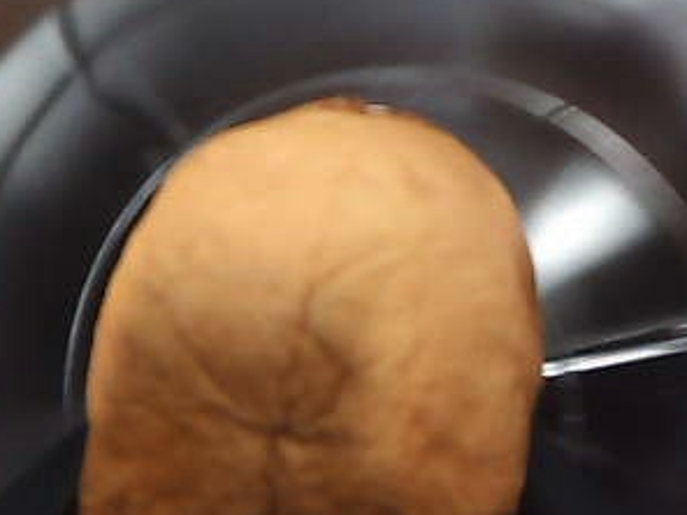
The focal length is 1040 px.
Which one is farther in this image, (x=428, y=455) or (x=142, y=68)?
(x=142, y=68)

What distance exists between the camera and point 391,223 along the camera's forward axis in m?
0.103

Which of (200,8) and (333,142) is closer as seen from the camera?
(333,142)

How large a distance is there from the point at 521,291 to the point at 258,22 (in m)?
0.062

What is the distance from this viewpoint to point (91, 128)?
0.149 metres

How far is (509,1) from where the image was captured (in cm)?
13.8

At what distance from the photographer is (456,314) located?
10.2cm

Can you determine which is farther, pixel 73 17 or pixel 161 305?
pixel 73 17

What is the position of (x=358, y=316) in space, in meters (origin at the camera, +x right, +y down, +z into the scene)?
(0.001, 0.006, 0.101)

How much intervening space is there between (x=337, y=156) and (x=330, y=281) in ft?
0.042

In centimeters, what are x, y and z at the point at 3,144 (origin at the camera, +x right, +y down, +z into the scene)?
(-4.7, -1.6, 14.2)

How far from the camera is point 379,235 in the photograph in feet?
0.336

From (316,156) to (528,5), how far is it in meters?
0.048

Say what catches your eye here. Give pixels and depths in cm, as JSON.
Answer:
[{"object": "potato", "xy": [309, 418], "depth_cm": 10.1}]

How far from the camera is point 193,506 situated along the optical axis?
101 millimetres

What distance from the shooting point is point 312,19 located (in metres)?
0.146

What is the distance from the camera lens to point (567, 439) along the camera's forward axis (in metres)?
0.158
